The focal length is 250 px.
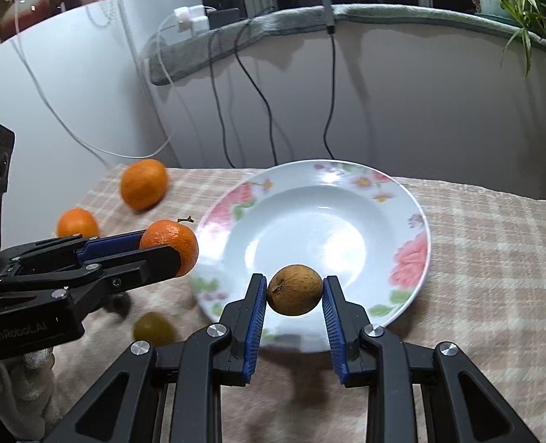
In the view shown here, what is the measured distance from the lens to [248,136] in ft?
1.645

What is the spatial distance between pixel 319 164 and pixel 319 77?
22.1 centimetres

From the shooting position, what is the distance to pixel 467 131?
305 mm

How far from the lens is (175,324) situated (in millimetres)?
179

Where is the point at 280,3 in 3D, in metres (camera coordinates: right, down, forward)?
(0.013, -1.014, 0.851)

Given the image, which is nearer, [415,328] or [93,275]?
[93,275]

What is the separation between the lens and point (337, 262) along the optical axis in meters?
0.183

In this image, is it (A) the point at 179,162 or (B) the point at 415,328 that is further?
(A) the point at 179,162

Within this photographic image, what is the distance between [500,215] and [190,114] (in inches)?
22.94

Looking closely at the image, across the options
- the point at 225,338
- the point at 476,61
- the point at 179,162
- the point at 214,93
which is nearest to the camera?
the point at 225,338

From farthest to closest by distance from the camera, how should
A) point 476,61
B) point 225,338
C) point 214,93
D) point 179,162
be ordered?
point 179,162
point 214,93
point 476,61
point 225,338

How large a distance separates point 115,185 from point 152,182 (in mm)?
173

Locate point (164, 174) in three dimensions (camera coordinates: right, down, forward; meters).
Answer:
(-0.143, -0.060, 0.308)

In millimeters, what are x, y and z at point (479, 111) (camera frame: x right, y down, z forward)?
(321, -176, 271)

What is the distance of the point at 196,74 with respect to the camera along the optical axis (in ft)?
1.418

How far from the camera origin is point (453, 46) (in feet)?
0.739

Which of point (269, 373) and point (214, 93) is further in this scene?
point (214, 93)

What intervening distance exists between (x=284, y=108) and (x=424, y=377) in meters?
0.449

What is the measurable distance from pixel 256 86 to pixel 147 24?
37.0cm

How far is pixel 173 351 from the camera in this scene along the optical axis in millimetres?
72

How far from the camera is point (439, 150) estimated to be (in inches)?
13.90

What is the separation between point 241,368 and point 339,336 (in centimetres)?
3.3

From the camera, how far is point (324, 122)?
416 millimetres
